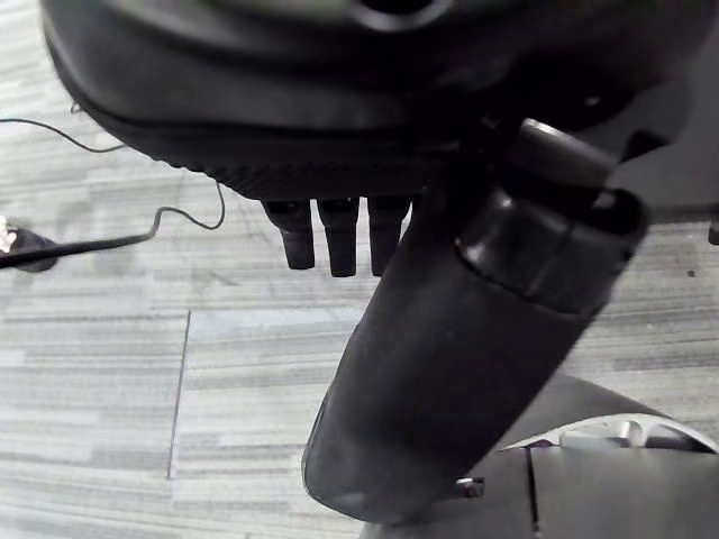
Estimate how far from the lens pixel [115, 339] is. about 71.6cm
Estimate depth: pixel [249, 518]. about 61.5cm
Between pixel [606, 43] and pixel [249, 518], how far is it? about 77.7cm
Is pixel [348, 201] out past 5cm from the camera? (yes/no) yes
